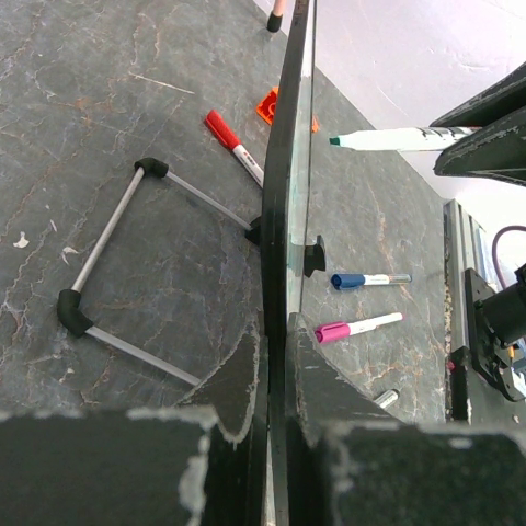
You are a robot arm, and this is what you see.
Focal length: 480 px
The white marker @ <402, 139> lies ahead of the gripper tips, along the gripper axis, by 3.5 inches.
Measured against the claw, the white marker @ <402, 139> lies right.
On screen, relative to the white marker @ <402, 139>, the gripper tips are lower.
